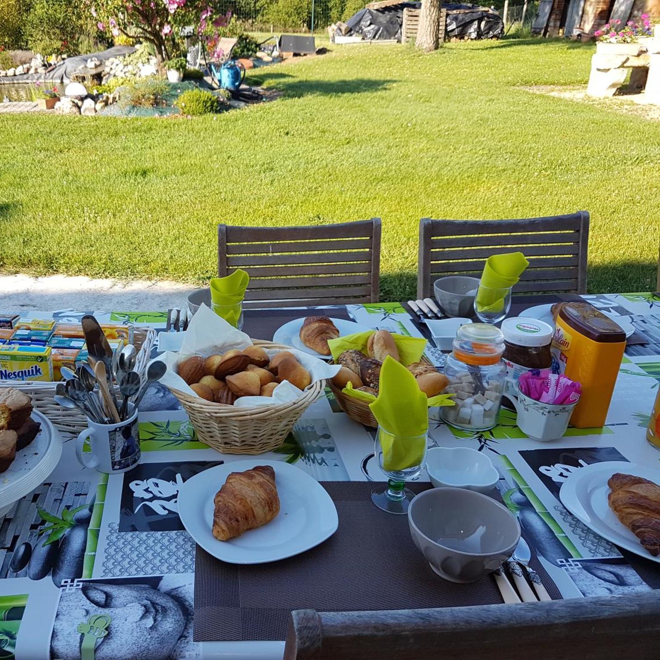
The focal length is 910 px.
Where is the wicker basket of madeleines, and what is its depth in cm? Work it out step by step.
Pixel: (239, 383)
Edges: (181, 405), (322, 383)
Size in the image = sqrt((322 - 181)**2 + (405 - 383)**2) = 143 px
Physical size ~ 22.1 cm
Distance from the camera = focal length * physical size / size in the image = 910 * 22.1 / 143 = 140.6 cm
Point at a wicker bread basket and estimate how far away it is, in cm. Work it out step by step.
Pixel: (245, 419)
Edges: (194, 427), (316, 399)
Size in the image = sqrt((316 - 194)**2 + (427 - 399)**2) = 125 px
Physical size ~ 18.9 cm
Distance from the camera = focal length * physical size / size in the image = 910 * 18.9 / 125 = 137.6 cm
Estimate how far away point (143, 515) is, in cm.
128.4
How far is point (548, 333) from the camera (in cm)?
149.2
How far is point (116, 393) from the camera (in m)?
1.352
